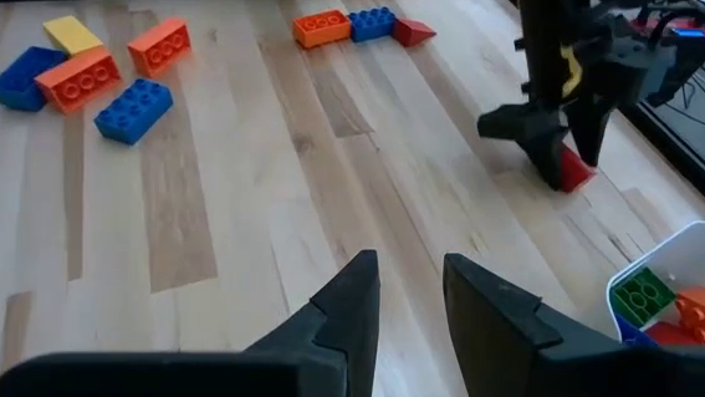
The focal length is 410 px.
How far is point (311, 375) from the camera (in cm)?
4.0
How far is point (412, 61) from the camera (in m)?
0.50
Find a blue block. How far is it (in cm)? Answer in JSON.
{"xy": [14, 88], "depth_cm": 35.6}
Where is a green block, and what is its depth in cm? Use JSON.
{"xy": [640, 296], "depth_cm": 31.3}
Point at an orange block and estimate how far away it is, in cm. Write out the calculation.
Pixel: (86, 76)
Edges: (47, 97), (113, 62)
Size in the image = sqrt((113 - 47)**2 + (97 - 62)**2) = 75 px
True size ~ 6.7 cm
Distance from the camera = focal length * true size / size in the image = 410 * 6.7 / 75 = 36.6 cm
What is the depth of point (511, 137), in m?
0.35
